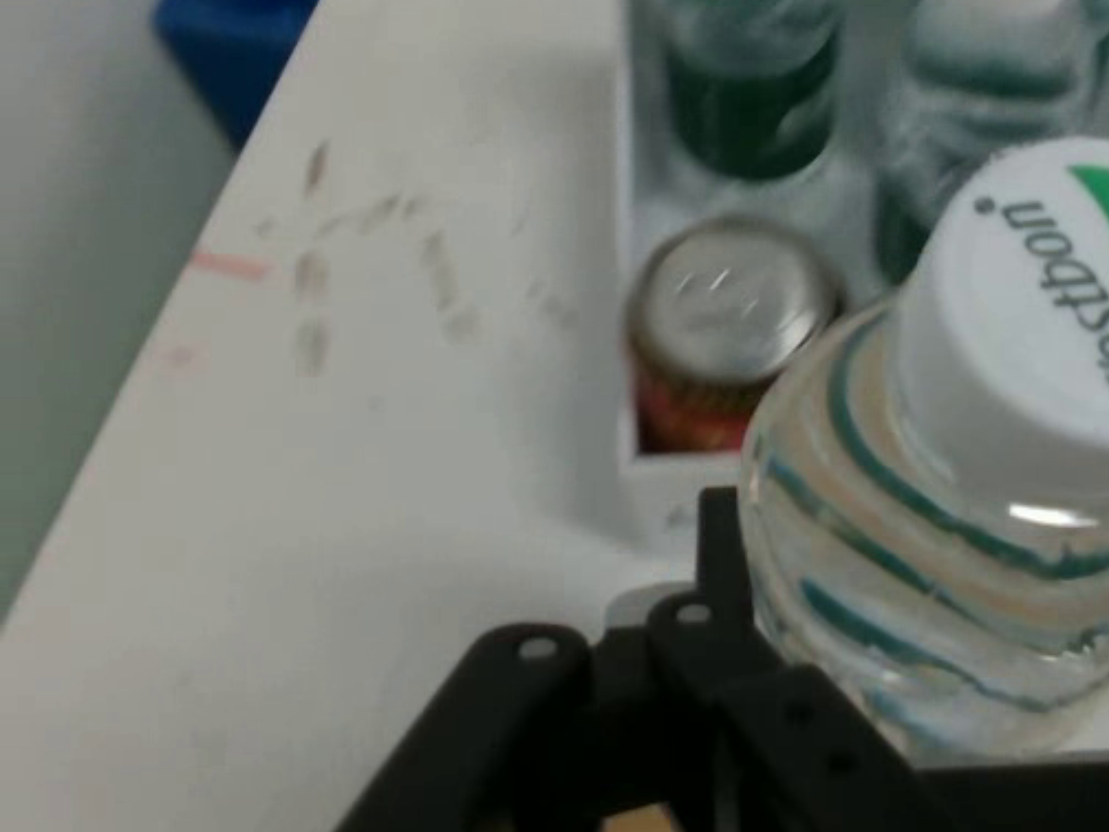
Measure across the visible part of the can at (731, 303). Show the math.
Actual size ≈ 7.0 cm
Edges: (639, 427), (785, 231)
Size in pixels = √((785 - 639)² + (427 - 231)²) = 244 px
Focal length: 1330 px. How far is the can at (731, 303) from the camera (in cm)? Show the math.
Distance from the camera = focal length · actual size / size in pixels = 1330 · 7.0 / 244 = 38.2 cm
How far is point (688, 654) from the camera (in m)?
0.14
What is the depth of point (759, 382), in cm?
35.2
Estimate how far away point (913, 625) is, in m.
0.15
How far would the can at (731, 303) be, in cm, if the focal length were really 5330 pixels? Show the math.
Distance from the camera = focal length · actual size / size in pixels = 5330 · 7.0 / 244 = 152.9 cm
